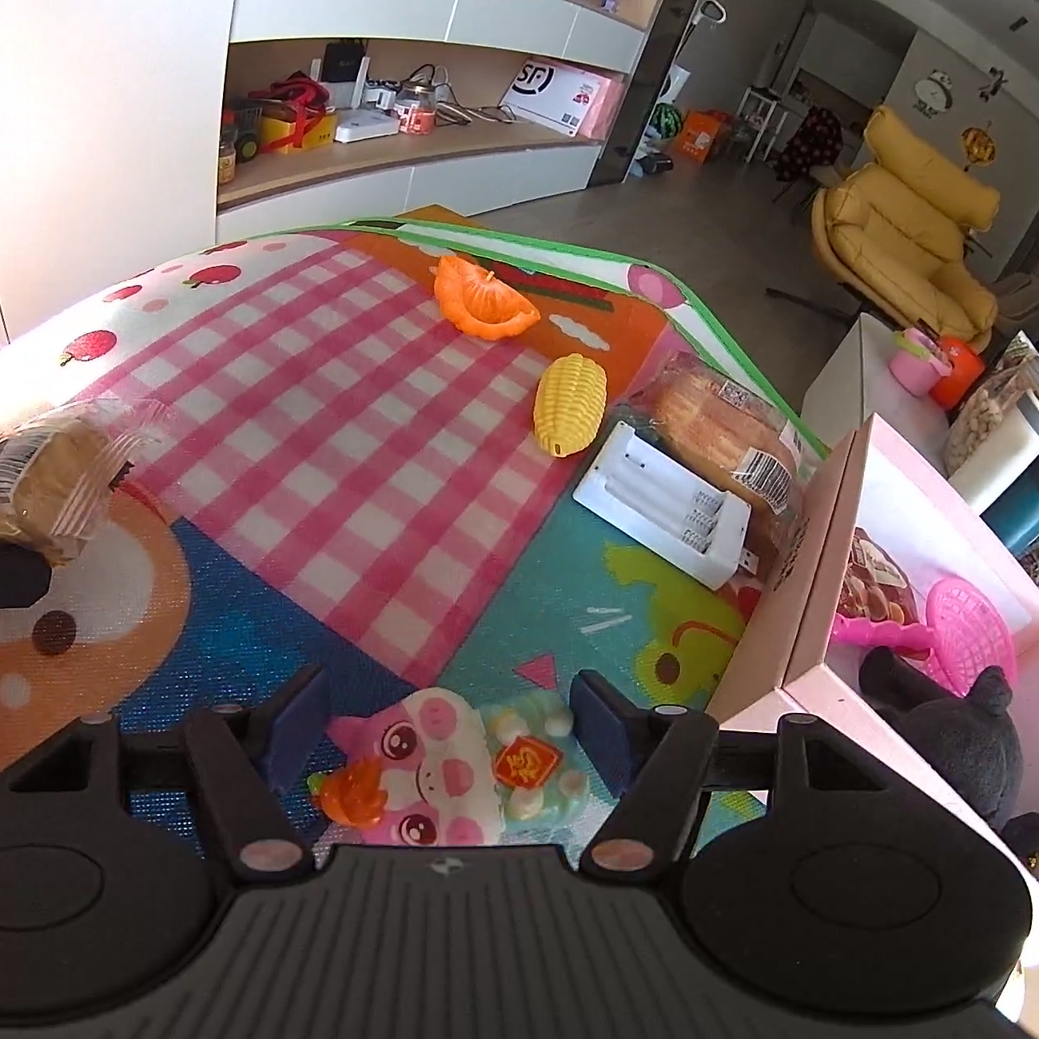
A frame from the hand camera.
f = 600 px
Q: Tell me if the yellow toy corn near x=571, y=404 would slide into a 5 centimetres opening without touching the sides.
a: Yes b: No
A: a
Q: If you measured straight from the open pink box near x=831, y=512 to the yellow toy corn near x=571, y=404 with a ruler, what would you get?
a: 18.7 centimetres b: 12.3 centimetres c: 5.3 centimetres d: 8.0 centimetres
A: b
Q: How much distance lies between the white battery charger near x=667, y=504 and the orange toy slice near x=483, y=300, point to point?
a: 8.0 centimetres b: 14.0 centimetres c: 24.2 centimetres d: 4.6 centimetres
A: b
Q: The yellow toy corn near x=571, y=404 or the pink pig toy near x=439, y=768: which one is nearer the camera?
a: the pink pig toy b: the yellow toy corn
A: a
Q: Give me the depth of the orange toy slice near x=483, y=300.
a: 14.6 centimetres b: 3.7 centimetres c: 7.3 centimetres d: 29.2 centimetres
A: d
